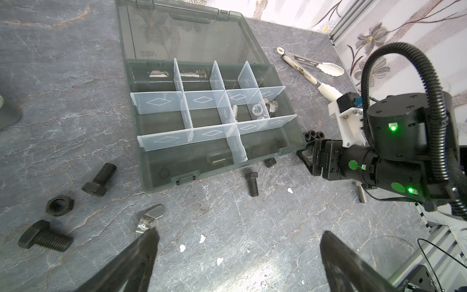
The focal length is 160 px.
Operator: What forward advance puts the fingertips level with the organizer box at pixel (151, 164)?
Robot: I'd say 15.6 centimetres.
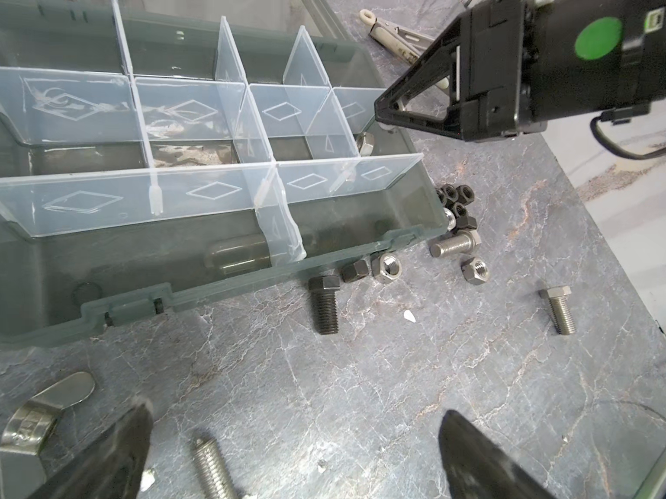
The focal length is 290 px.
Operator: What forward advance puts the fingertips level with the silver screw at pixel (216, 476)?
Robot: I'd say 3.3 centimetres.
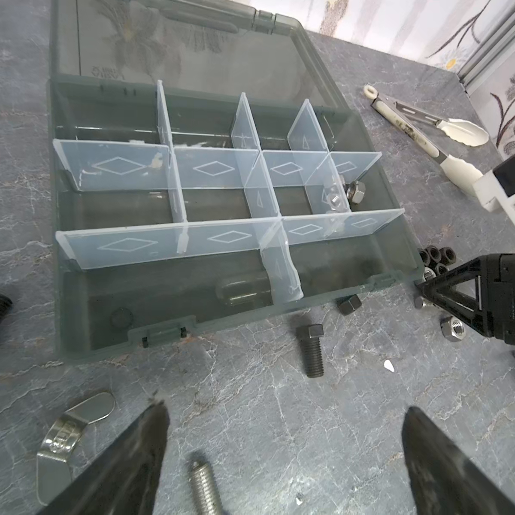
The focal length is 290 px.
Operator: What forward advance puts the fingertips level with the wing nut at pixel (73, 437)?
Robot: I'd say 4.6 centimetres.
